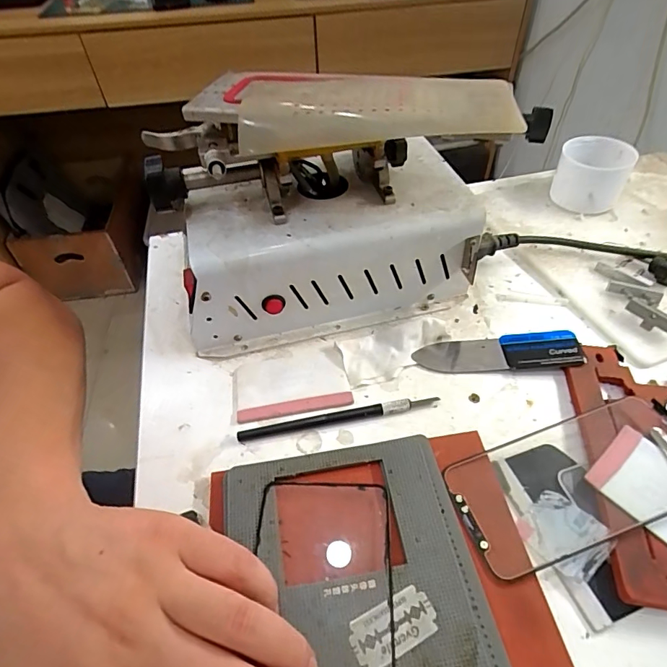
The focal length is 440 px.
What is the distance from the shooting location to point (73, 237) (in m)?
1.35

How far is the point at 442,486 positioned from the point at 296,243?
7.11 inches

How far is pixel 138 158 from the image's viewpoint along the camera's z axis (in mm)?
1574

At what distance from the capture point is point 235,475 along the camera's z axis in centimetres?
26.5

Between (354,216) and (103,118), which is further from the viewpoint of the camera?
(103,118)

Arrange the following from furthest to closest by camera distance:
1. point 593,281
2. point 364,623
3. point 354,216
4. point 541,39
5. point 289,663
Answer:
point 541,39
point 593,281
point 354,216
point 364,623
point 289,663

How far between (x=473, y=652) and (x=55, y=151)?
1.79m

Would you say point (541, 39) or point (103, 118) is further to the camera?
point (103, 118)

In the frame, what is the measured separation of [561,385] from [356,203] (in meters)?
0.20

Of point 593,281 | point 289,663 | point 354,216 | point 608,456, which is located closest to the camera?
point 289,663

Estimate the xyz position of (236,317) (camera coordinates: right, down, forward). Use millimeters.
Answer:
(-72, -12, 328)

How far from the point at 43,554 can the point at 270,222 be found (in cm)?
22.9

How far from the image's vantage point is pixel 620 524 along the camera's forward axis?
0.24m

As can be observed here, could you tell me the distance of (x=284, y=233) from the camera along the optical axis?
0.30 m

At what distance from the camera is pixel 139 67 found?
948 millimetres

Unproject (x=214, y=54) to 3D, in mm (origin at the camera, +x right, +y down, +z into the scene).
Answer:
(-246, -574, 907)

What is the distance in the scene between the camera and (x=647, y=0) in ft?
1.92

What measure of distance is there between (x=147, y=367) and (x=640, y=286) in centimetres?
39.1

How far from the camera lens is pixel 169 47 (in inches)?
36.12

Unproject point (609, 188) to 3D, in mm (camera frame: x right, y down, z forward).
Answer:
(254, -133, 405)

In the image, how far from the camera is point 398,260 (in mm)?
324

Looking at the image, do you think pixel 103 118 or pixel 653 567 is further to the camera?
pixel 103 118

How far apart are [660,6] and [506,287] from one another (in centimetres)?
54.0
